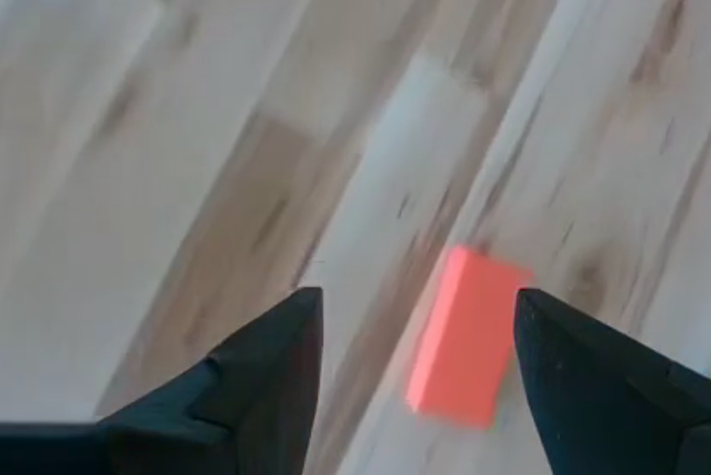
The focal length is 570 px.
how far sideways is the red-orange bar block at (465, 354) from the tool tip right: 2.1 centimeters
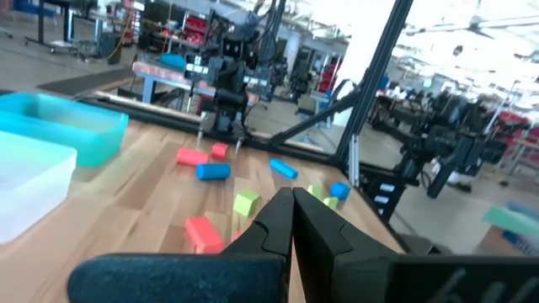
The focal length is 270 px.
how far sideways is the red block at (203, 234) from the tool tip left: 10.0 centimeters
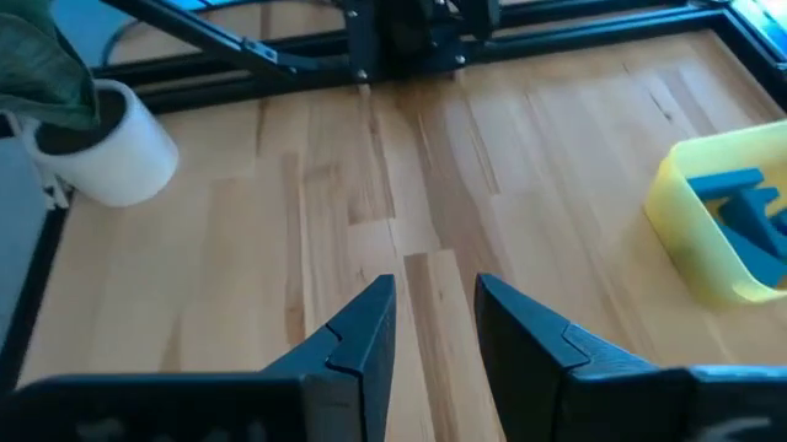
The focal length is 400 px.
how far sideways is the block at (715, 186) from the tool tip right: 25.6 centimeters
